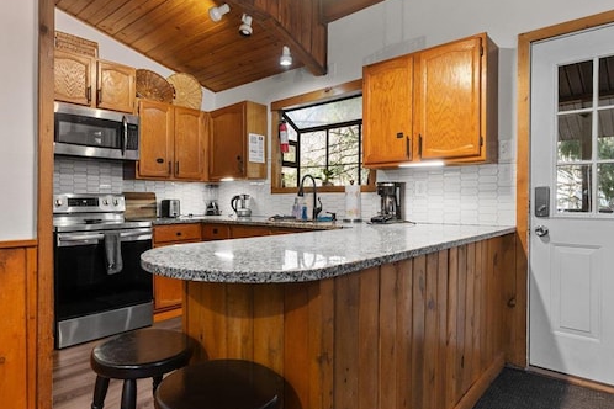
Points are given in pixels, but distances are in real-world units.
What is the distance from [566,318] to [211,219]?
9.50 ft

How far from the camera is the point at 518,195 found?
2.67 meters

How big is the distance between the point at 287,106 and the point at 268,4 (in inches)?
46.9

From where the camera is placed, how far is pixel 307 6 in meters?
3.54

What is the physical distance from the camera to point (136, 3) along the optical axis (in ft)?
11.6

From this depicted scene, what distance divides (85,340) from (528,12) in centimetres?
387

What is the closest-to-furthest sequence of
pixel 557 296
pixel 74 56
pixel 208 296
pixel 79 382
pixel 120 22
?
pixel 208 296, pixel 79 382, pixel 557 296, pixel 74 56, pixel 120 22

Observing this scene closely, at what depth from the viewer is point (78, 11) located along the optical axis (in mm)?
3745

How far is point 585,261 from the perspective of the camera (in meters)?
2.47

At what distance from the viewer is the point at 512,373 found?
256 cm

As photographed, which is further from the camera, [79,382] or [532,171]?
[532,171]

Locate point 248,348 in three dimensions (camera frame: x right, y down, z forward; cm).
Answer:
(-17, 43, 113)

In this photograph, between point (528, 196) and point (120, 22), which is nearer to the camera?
point (528, 196)

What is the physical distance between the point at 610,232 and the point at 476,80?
3.82 ft

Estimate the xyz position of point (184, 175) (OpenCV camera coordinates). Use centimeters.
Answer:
(-134, -31, 415)

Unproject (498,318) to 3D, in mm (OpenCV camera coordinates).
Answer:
(1192, 719, 2543)

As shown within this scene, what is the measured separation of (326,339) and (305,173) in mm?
3311

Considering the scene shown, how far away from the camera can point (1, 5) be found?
1.63 m

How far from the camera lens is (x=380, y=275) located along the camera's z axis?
1260 millimetres

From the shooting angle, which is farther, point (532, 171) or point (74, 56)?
point (74, 56)

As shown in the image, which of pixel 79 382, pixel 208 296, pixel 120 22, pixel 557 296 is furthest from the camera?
pixel 120 22

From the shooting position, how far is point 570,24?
2.53 metres

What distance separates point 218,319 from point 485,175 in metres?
2.30
